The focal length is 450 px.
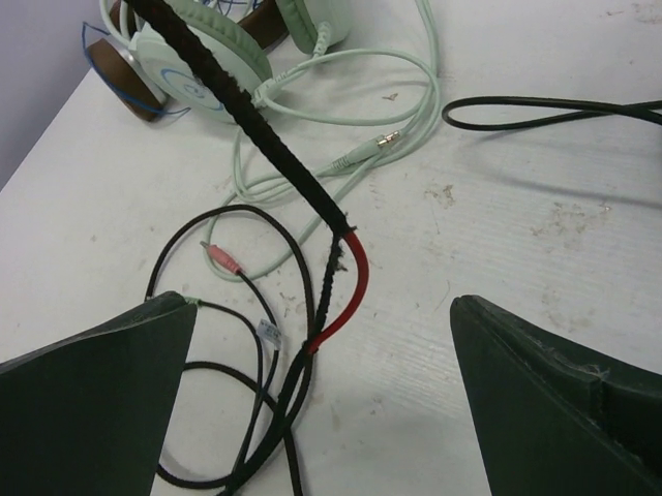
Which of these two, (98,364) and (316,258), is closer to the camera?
(98,364)

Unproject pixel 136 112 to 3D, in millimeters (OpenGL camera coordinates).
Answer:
(-185, 129, -424)

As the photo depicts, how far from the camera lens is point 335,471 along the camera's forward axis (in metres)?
0.220

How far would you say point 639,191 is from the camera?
21.7 centimetres

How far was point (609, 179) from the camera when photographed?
0.740 feet

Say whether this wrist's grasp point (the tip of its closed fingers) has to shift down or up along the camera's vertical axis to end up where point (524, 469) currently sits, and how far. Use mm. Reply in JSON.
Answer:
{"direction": "down", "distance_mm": 30}

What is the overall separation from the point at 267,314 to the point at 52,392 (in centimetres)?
20.6

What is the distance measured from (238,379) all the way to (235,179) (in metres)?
0.155

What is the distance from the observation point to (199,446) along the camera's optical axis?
25.9 centimetres

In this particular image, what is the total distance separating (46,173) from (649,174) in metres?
0.551

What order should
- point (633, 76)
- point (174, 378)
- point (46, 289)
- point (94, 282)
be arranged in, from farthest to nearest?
point (46, 289) > point (94, 282) > point (633, 76) > point (174, 378)

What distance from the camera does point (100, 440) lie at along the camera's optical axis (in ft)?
0.298

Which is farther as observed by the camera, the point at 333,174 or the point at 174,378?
the point at 333,174

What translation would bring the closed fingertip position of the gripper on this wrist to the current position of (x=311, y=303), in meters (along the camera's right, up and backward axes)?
(-0.008, -0.015, -0.116)

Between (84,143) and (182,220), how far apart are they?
0.725ft

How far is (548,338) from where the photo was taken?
10.1cm

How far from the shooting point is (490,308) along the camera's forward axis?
0.403 ft

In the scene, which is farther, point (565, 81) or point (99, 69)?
point (99, 69)

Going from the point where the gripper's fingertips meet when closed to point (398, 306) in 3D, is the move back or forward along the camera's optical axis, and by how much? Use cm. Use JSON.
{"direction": "forward", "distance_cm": 9.5}

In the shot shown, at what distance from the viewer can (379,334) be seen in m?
0.242

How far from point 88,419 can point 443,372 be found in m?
0.170

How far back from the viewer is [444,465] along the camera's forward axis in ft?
0.658

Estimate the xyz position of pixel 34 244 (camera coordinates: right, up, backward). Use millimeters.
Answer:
(-292, 4, -438)

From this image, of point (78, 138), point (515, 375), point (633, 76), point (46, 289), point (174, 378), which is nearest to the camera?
point (515, 375)

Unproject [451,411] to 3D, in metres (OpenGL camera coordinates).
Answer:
(0.056, -0.077, -0.209)

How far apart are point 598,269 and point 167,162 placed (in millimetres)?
345

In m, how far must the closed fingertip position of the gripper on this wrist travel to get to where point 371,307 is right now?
0.106
